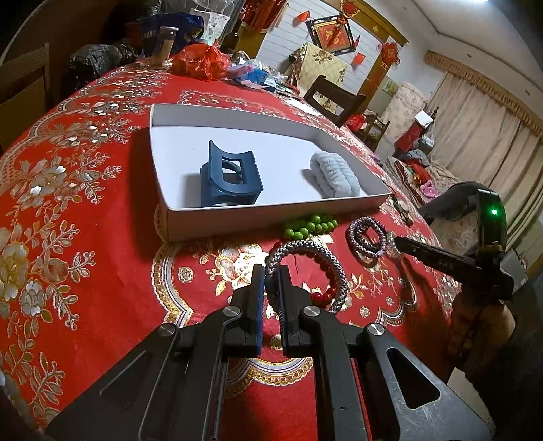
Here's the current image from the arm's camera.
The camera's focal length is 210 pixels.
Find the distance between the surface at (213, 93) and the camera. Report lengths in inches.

18.1

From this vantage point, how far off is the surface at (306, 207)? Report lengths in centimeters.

18.7

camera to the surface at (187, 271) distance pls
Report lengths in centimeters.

13.1

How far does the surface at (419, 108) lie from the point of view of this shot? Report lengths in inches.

97.4

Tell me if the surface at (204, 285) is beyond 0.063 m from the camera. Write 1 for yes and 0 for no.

1

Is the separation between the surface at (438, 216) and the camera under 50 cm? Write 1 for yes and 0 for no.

0

